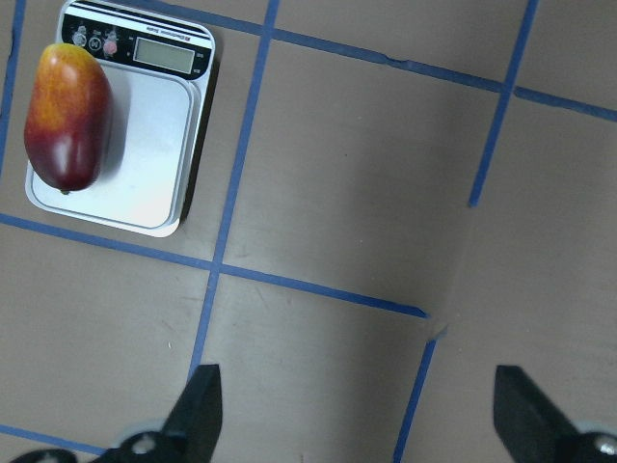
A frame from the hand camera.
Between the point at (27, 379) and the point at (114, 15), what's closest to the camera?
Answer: The point at (114, 15).
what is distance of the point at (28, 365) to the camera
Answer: 18.4 inches.
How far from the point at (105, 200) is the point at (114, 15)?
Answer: 6.5 inches.
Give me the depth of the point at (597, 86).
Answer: 17.0 inches.
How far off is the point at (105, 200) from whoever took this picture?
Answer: 16.4 inches.
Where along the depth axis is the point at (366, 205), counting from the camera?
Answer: 17.5 inches.
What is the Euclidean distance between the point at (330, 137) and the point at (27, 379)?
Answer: 15.9 inches.
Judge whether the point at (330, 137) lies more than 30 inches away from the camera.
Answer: No.
